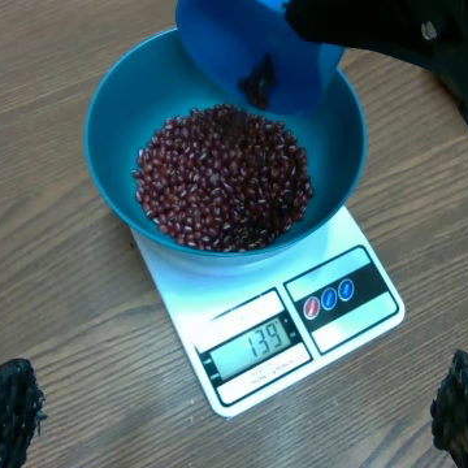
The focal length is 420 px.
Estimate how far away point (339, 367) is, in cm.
29.6
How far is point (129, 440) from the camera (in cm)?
27.3
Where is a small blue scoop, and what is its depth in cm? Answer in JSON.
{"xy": [237, 31], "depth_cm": 21.3}
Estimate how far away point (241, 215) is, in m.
0.281
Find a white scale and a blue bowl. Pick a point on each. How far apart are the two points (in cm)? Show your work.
White scale: pixel (274, 312), depth ≈ 29.0 cm
Blue bowl: pixel (156, 85), depth ≈ 29.4 cm
Offset in the image plane ≈ 17.8 cm
Depth offset = 29.4 - 29.0 = 0.4 cm
Total distance = sqrt(offset in the image plane^2 + depth offset^2) = sqrt(17.8^2 + 0.4^2) = 17.8 cm
